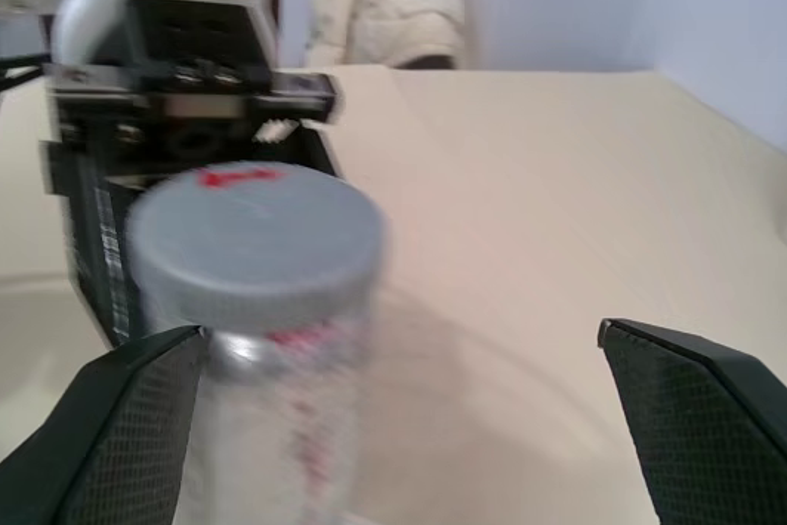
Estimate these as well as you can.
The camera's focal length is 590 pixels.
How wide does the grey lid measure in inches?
2.0 in
